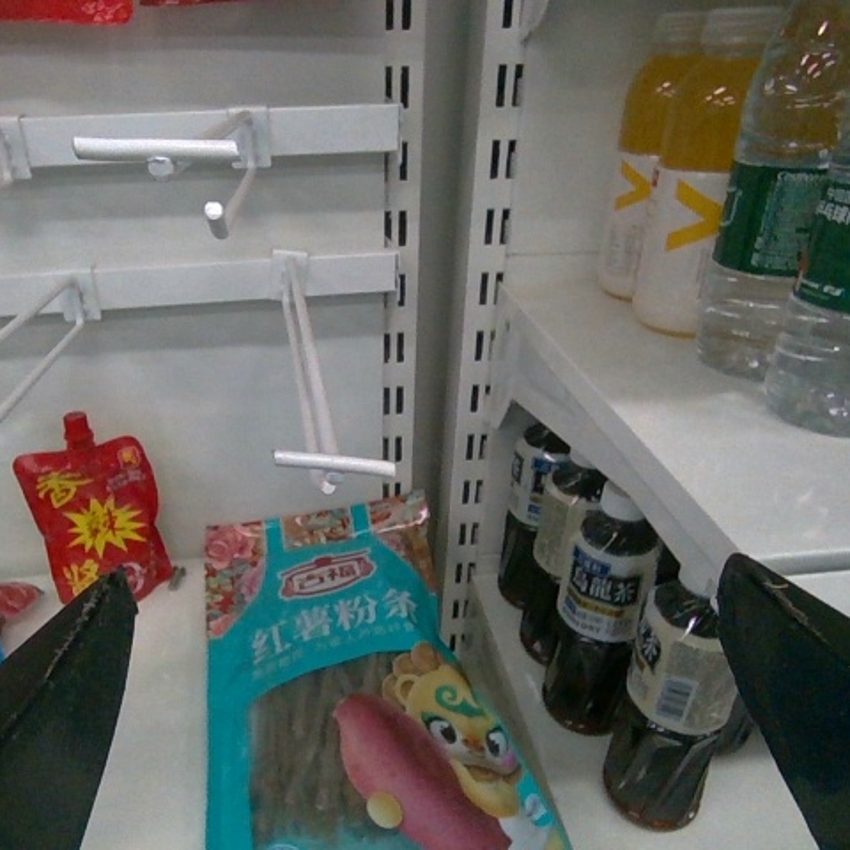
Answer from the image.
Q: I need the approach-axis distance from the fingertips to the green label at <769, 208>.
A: Around 29.7 centimeters forward.
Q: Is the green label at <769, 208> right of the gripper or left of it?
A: My answer: right.
